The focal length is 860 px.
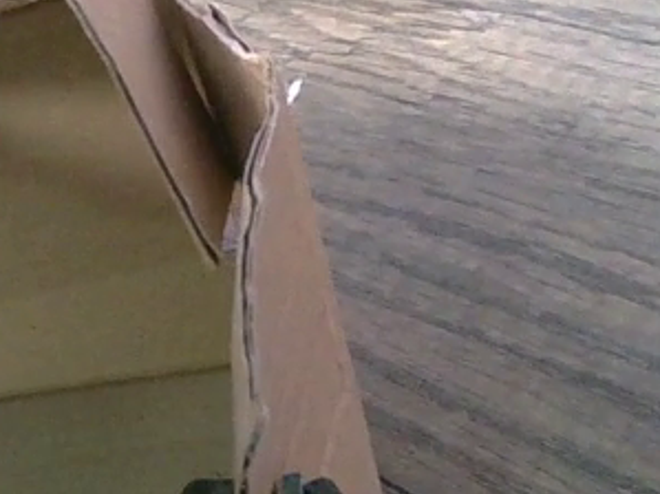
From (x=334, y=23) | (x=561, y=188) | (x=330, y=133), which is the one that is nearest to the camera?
(x=561, y=188)

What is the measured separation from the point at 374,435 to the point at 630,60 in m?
0.110

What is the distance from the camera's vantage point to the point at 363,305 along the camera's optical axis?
0.207m

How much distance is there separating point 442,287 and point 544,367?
30 mm

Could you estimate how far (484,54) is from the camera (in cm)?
23.3

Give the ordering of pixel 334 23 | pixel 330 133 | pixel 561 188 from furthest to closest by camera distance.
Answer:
1. pixel 334 23
2. pixel 330 133
3. pixel 561 188

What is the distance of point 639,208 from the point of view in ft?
0.641

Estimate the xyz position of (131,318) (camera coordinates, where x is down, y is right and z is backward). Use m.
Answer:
(0.016, -0.044, -0.190)

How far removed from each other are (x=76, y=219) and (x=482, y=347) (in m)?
0.091

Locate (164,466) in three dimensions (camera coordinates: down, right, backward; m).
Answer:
(0.052, -0.039, -0.201)

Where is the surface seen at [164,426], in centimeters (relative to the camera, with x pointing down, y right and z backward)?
(4.3, -4.0, -20.3)

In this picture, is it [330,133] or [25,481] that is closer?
[25,481]

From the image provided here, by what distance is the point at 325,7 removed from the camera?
0.869 feet

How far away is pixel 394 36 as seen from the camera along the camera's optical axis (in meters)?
0.248

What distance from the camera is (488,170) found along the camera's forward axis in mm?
214

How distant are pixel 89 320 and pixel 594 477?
109 mm

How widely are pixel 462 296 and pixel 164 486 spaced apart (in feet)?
0.268

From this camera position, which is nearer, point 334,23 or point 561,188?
point 561,188

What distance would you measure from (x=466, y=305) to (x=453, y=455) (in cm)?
3.4

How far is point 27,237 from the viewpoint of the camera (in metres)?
0.167

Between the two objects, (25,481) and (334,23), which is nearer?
(25,481)

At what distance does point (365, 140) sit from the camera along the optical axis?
0.764ft

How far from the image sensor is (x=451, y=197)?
0.214m
